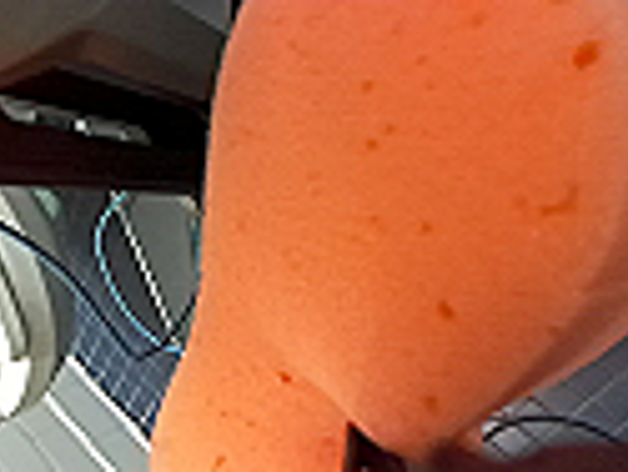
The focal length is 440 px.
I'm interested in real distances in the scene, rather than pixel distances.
Prompt: What is the distance between point [17, 133] and point [37, 318], measured point to point? Tell me briefly.
Response: Going straight from point [17, 133] to point [37, 318] covers 0.456 m.

Prompt: Distance of point [108, 444] from the lens? Tell me briefly.
Response: The camera sees point [108, 444] at a depth of 1.034 m.

Prompt: Which one is closer up, point [128, 399] or point [37, 318]? Answer in a sentence.
Response: Between point [37, 318] and point [128, 399], the nearer to the camera turns out to be point [37, 318].

Prompt: I want to know how far point [97, 429] is from the camera. Tell me briefly.
Response: Point [97, 429] has a depth from the camera of 1.044 m.

Prompt: is the camera less than 0.26 m away from point [17, 133]
Yes or no?
Response: yes

Prompt: What is the distance between the camera and point [163, 233]? Answer in a sentence.
Response: From the viewpoint of this photo, point [163, 233] is 0.502 m away.

Prompt: Find the distance between point [32, 434] and the camera. Answer in a sentence.
Response: Relative to the camera, point [32, 434] sits at a depth of 0.978 m.

Prompt: Distance from point [108, 444] to point [128, 399]? Tell me briefly.
Response: As the crow flies, point [128, 399] to point [108, 444] is 0.121 m.

